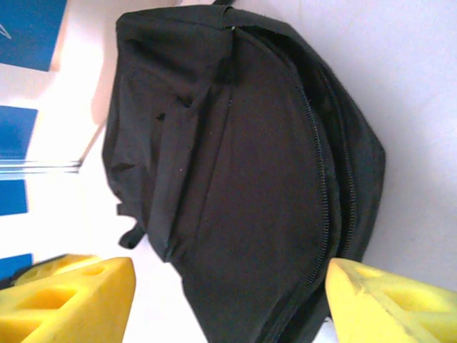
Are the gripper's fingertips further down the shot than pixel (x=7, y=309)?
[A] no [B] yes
A
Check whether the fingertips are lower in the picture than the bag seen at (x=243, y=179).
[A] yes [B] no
A
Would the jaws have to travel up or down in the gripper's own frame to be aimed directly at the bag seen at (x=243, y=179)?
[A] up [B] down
B
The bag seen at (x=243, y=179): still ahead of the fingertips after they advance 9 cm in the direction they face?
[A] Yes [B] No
A
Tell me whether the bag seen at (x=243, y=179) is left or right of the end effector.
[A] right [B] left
A
